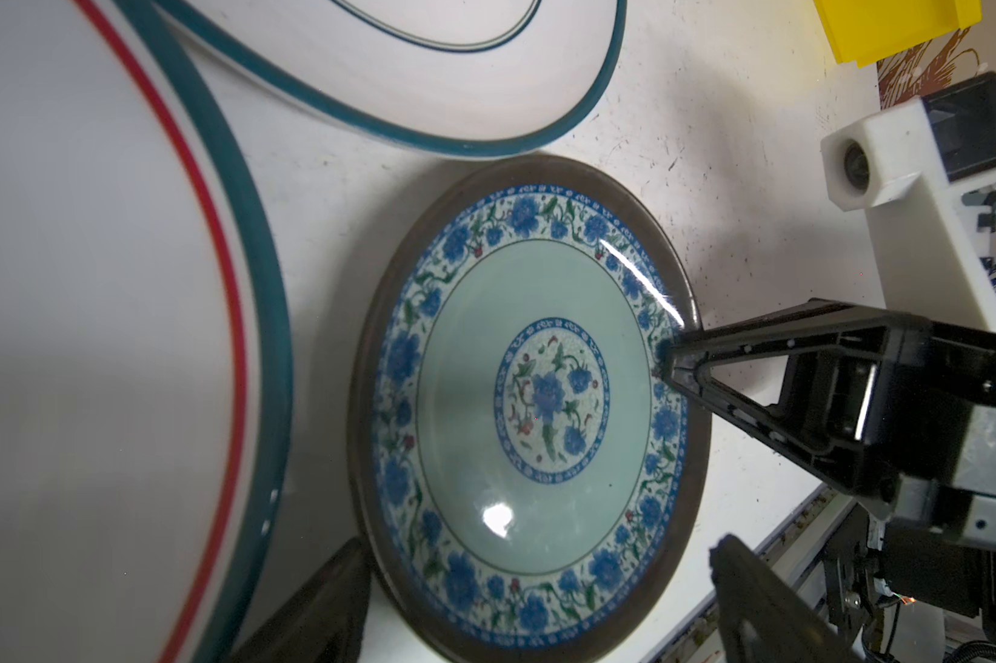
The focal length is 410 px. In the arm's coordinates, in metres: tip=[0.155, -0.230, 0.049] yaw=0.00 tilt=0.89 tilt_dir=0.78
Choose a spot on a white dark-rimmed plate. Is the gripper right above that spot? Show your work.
White dark-rimmed plate: at (128, 352)
Where the gripper would land: (469, 517)
Offset right in the image ~ -0.074 m
Offset up in the image ~ 0.043 m
Image right, in the arm's axes = (cos(yaw), sin(yaw)) = (cos(0.00), sin(0.00)) = (1.000, 0.000)
Image up, in the arm's axes = (-sin(yaw), cos(yaw)) = (0.000, 1.000)
Move = offset right * image right + offset up * image up = -0.074 * (1.000, 0.000) + 0.043 * (0.000, 1.000) = (-0.074, 0.043) m
Goal = tip + move = (0.155, -0.230) + (-0.074, 0.043) = (0.081, -0.187) m
Length of the move = sqrt((-0.074)**2 + 0.043**2) = 0.086 m
Lined up (within 0.02 m)? 0.086 >= 0.02, so no
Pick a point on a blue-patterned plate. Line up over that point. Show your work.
Blue-patterned plate: at (528, 456)
Where the gripper would land: (469, 517)
Offset right in the image ~ 0.022 m
Offset up in the image ~ 0.013 m
Image right, in the arm's axes = (cos(yaw), sin(yaw)) = (cos(0.00), sin(0.00)) = (1.000, 0.000)
Image up, in the arm's axes = (-sin(yaw), cos(yaw)) = (0.000, 1.000)
Move = offset right * image right + offset up * image up = 0.022 * (1.000, 0.000) + 0.013 * (0.000, 1.000) = (0.022, 0.013) m
Goal = tip + move = (0.155, -0.230) + (0.022, 0.013) = (0.177, -0.217) m
Length of the move = sqrt(0.022**2 + 0.013**2) = 0.026 m
Lined up already (within 0.02 m)? 0.026 >= 0.02, so no
